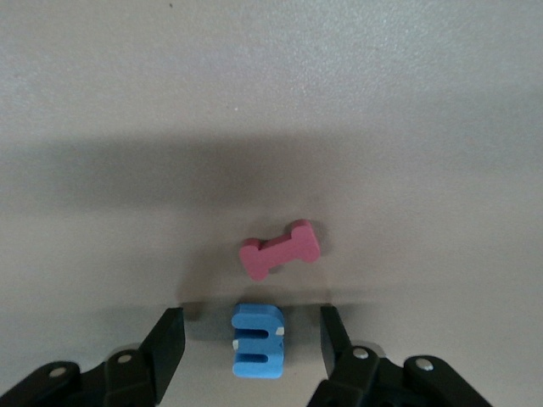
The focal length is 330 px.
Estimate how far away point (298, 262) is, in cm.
14.6
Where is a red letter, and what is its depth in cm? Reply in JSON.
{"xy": [280, 250], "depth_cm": 13.6}
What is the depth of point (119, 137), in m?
0.13
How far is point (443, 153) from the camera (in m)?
0.13
